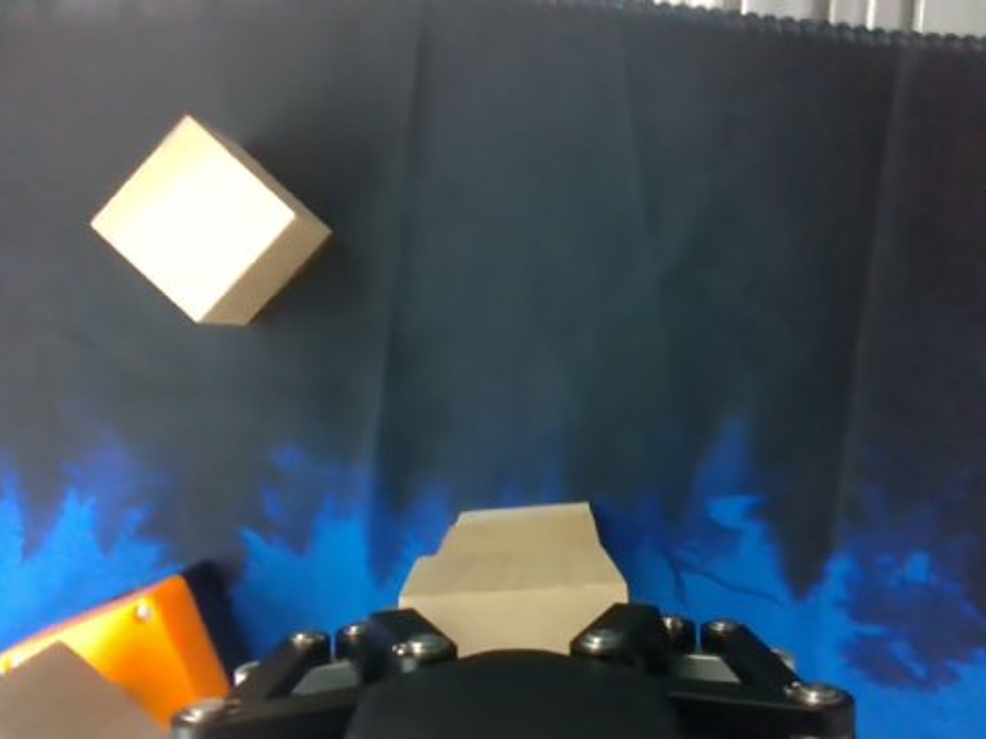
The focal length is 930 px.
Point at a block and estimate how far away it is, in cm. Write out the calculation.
Position in the image: (202, 218)
Edge pixels: (142, 166), (278, 291)
Size in the image = sqrt((278 - 142)**2 + (291 - 166)**2) = 185 px
Physical size ~ 7.9 cm
Distance = focal length * physical size / size in the image = 930 * 7.9 / 185 = 39.7 cm
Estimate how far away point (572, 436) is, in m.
0.44
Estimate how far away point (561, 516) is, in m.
0.39
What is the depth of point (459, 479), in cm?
43.8
